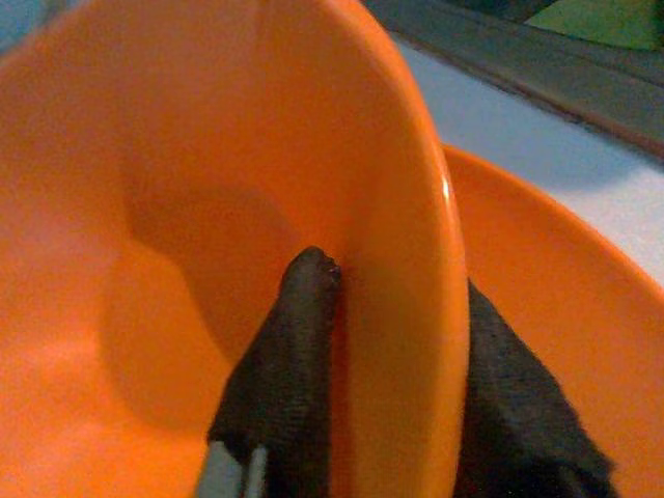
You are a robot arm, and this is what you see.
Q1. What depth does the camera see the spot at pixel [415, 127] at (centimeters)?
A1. 6.8 cm

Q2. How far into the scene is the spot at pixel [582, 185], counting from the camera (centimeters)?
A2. 14.4 cm

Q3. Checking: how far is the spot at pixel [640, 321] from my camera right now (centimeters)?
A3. 8.8 cm

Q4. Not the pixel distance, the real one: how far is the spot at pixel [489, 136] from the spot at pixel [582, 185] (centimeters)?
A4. 4.5 cm

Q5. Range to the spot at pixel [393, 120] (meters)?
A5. 0.072 m

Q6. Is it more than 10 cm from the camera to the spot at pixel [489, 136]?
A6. yes

